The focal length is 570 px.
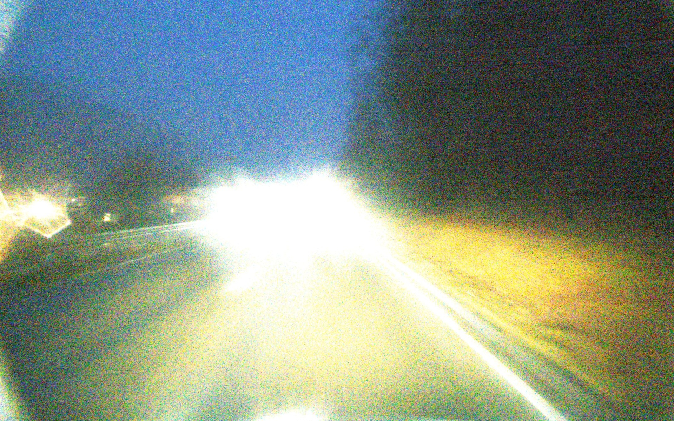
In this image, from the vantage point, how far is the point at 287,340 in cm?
663

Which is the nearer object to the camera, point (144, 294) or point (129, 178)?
point (144, 294)

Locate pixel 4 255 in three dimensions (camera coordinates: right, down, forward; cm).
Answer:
(-617, 84, 1034)

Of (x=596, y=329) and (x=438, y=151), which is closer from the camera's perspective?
(x=596, y=329)

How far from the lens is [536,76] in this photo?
18.0 metres

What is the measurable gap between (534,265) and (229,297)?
19.1 ft

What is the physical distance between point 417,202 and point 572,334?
3197 cm

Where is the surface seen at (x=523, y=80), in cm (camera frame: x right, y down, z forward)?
(594, -396, 1857)

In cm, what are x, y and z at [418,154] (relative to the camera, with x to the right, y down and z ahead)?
(511, -341, 3830)

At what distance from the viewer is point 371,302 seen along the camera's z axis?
940 cm

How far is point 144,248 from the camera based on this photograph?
62.9 ft

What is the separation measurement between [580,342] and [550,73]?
42.9ft

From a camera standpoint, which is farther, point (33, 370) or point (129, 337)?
point (129, 337)

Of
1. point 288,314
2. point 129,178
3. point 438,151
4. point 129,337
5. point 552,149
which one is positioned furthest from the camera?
point 129,178

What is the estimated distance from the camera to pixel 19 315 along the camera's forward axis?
777cm

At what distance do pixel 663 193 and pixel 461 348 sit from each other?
684 cm

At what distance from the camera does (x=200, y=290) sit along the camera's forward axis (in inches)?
400

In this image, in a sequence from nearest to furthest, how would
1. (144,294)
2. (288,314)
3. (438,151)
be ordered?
(288,314), (144,294), (438,151)

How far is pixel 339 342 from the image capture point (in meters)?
6.73

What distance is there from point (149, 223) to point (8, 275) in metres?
45.7

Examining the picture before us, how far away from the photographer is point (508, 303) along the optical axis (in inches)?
346

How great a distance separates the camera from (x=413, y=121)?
127ft

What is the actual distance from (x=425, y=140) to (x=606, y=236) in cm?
2849
